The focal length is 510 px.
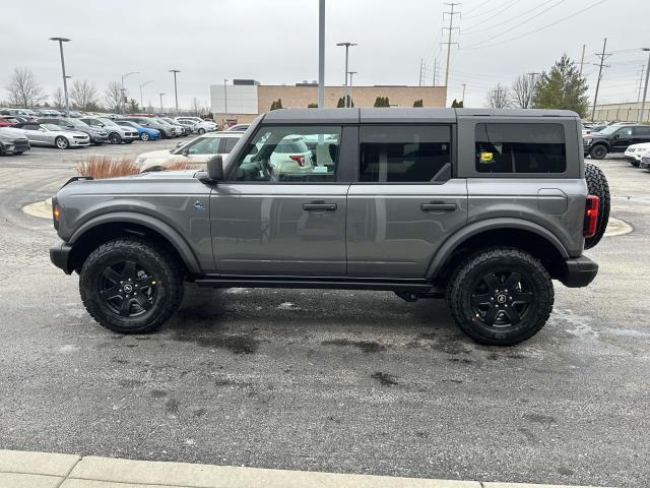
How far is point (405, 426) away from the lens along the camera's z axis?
308 cm

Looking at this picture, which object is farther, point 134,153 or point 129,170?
point 134,153

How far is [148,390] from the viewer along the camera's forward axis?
11.4ft

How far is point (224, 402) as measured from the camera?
335 centimetres

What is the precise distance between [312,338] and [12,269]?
433 cm

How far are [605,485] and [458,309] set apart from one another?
5.80 ft

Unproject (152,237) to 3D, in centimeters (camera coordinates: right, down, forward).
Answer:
(-150, -6, 444)

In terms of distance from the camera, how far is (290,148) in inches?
169

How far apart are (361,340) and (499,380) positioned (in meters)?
1.20

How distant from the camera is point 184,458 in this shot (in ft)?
9.02

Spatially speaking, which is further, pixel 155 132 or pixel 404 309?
pixel 155 132

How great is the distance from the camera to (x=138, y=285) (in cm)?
441

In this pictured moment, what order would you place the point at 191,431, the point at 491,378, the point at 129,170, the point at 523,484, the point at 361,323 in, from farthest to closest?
the point at 129,170, the point at 361,323, the point at 491,378, the point at 191,431, the point at 523,484

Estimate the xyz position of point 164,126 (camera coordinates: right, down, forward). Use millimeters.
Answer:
(-13252, -9657, 41844)

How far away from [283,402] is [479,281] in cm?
187

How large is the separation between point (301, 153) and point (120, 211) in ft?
5.26

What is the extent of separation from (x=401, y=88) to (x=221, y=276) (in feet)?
235

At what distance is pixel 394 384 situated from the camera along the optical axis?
3.61 m

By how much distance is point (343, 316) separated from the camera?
4.95 meters

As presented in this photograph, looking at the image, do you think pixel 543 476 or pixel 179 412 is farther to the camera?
pixel 179 412

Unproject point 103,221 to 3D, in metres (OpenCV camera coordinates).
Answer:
(-1.86, -0.19, 4.26)

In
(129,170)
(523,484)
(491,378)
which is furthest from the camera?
(129,170)

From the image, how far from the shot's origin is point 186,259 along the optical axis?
14.1ft
